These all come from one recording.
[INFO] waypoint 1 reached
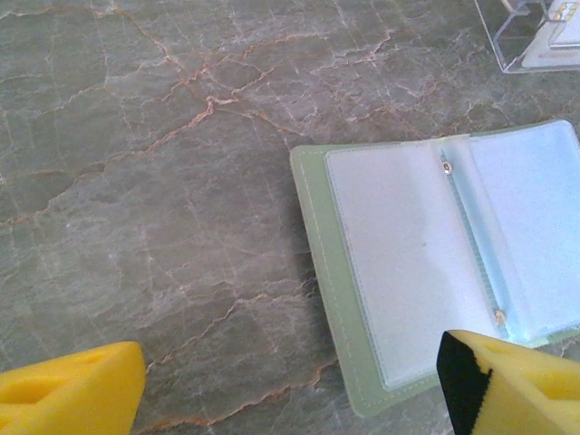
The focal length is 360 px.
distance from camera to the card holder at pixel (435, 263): 15.1 centimetres
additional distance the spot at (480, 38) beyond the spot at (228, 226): 5.5 centimetres
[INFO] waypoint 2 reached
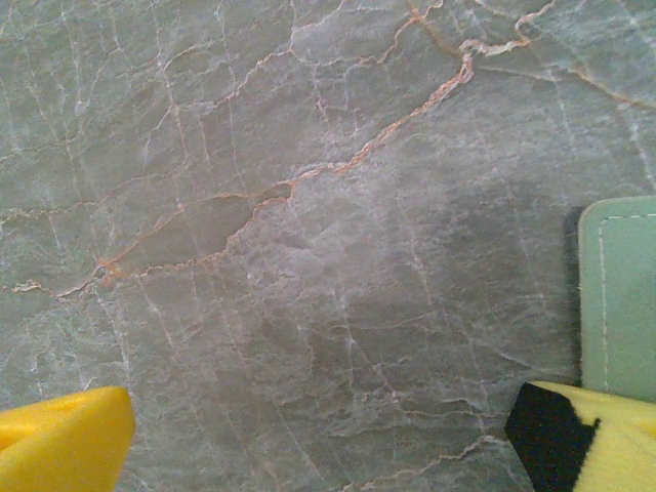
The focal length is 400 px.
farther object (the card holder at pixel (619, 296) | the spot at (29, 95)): The spot at (29, 95)
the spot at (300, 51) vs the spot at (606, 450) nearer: The spot at (606, 450)
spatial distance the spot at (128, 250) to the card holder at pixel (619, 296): 13.5 centimetres
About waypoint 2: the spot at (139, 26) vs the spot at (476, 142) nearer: The spot at (476, 142)
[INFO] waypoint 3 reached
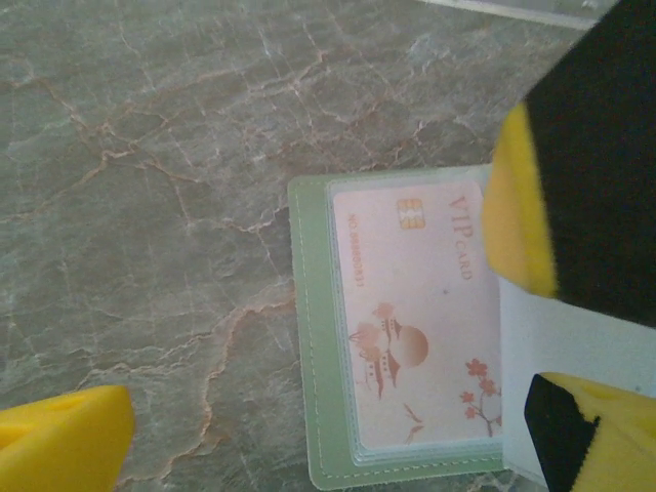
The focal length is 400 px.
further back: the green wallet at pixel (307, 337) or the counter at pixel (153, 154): The counter
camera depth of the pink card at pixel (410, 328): 13.1 centimetres
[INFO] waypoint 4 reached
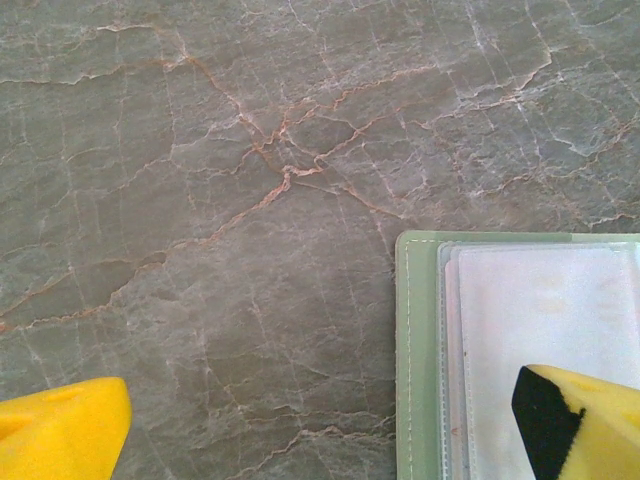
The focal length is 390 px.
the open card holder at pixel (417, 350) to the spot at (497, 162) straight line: 7.2 centimetres
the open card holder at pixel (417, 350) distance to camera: 13.2 centimetres
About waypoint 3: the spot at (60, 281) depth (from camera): 15.4 centimetres
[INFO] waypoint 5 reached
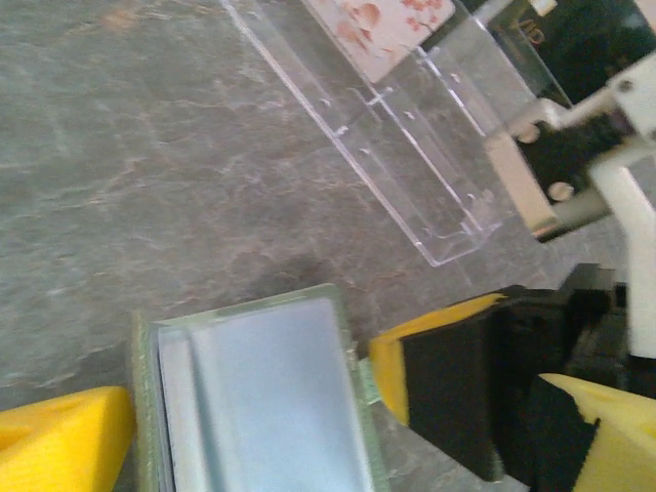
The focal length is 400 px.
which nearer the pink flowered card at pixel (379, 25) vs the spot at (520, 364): The spot at (520, 364)
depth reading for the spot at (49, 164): 15.7 centimetres
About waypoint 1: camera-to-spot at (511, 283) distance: 16.0 centimetres
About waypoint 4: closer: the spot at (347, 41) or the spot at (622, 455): The spot at (622, 455)
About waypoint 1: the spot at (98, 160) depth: 14.7 centimetres
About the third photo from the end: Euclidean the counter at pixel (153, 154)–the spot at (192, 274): 5.9 centimetres
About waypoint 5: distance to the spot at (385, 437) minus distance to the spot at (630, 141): 9.1 centimetres
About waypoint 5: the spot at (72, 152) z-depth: 16.3 centimetres
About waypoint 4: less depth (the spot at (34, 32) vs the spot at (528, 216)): The spot at (528, 216)
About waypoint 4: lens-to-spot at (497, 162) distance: 14.0 centimetres
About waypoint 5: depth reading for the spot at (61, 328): 14.5 centimetres
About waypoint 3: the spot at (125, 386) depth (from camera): 13.8 centimetres
